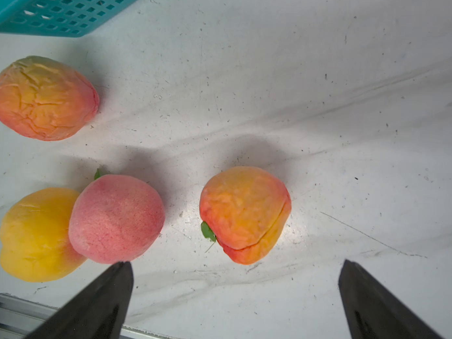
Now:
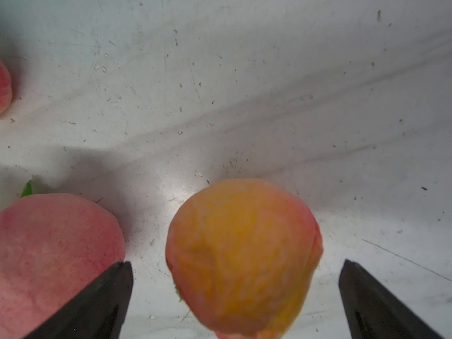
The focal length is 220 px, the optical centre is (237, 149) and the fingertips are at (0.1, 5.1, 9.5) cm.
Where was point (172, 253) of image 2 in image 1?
[206, 201]
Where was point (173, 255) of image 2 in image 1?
[206, 202]
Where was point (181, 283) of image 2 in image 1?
[210, 217]
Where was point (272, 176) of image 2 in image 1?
[264, 168]
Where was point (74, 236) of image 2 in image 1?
[141, 198]
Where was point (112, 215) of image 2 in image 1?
[157, 192]
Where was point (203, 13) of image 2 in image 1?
[225, 68]
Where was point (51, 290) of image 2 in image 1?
[129, 226]
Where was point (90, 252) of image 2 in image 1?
[149, 208]
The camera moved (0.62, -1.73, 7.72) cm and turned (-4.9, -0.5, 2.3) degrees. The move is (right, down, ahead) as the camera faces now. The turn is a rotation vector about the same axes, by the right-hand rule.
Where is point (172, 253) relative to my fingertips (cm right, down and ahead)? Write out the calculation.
In image 1: (206, 201)
Lens distortion: small
Corrected for the turn = (206, 201) rotated by (4.9, 0.5, -2.3) degrees = (210, 183)
Shift in y = 183 - 253 = -70 px
Pixels from centre = 183 - 149 = 34 px
Depth = (focal length * move down - pixels from centre * move ahead) / shift = (220 * (-1.73) - 34 * 7.72) / (-70) = (-380.6 - 262.48) / (-70) = -643.08 / (-70) = 9.2 cm
Right of the camera ≈ -2.7 cm
Down from the camera ≈ 4.0 cm
Offset = (right, down, depth) - fingertips = (-2.7, 4.0, 9.2) - (0.1, 5.1, 9.5) = (-2.8, -1.1, -0.3) cm
If I closed now, would that point be between the fingertips? maybe
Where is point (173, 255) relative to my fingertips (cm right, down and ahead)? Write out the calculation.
In image 1: (206, 202)
Lens distortion: small
Corrected for the turn = (206, 202) rotated by (4.9, 0.5, -2.3) degrees = (210, 184)
Shift in y = 184 - 255 = -71 px
Pixels from centre = 184 - 149 = 35 px
Depth = (focal length * move down - pixels from centre * move ahead) / shift = (220 * (-1.73) - 35 * 7.72) / (-71) = (-380.6 - 270.2) / (-71) = -650.8 / (-71) = 9.2 cm
Right of the camera ≈ -2.7 cm
Down from the camera ≈ 4.1 cm
Offset = (right, down, depth) - fingertips = (-2.7, 4.1, 9.2) - (0.1, 5.1, 9.5) = (-2.8, -1.0, -0.3) cm
If I closed now, would that point be between the fingertips? maybe
